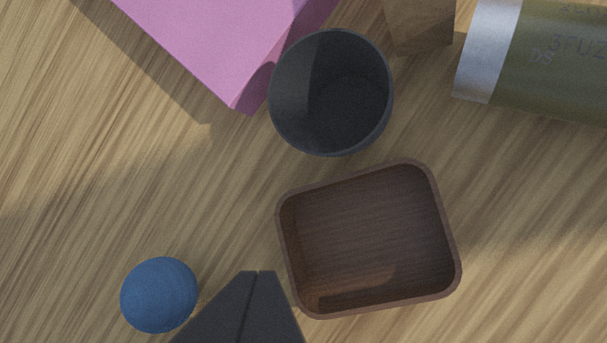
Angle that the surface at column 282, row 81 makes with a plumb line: 5 degrees
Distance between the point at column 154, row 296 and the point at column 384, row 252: 5 inches
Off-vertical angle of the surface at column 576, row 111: 22 degrees
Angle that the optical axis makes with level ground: 71 degrees
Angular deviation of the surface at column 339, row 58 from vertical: 12 degrees
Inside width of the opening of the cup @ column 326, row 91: 2 inches
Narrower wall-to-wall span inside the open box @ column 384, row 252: 2 inches
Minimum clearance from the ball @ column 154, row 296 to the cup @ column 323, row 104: 4 inches
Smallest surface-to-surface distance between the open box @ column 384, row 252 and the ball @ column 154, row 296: 2 inches
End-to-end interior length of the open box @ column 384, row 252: 3 inches
